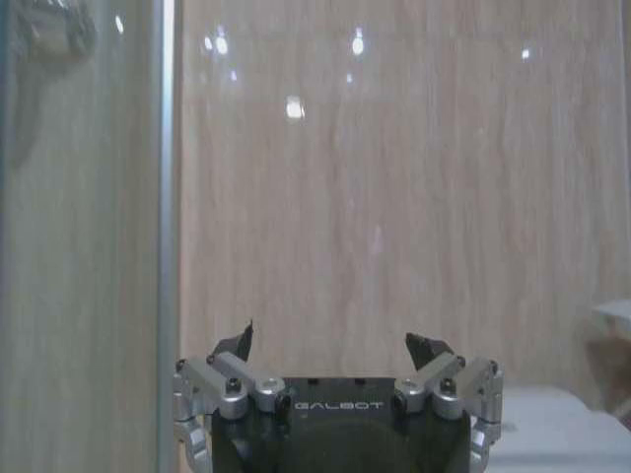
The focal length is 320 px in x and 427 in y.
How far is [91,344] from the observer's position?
0.672 metres

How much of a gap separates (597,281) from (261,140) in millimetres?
810

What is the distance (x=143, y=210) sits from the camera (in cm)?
68.0

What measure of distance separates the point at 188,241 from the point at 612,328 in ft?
3.160

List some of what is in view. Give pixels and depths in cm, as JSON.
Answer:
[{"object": "beige tiled wall", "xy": [394, 196], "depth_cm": 74.1}]

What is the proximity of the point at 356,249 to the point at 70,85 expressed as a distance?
0.699 metres

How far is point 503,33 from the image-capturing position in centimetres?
79.2

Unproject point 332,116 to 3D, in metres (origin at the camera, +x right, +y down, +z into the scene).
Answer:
(0.035, -0.221, 0.761)

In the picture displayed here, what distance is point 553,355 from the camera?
710 mm

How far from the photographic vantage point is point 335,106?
764 mm

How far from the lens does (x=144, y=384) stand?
0.640m

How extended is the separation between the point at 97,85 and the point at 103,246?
276mm

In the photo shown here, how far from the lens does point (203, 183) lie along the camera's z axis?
28.77 inches

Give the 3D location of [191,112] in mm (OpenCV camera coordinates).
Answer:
(-295, -223, 744)

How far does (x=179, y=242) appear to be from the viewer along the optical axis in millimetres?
711
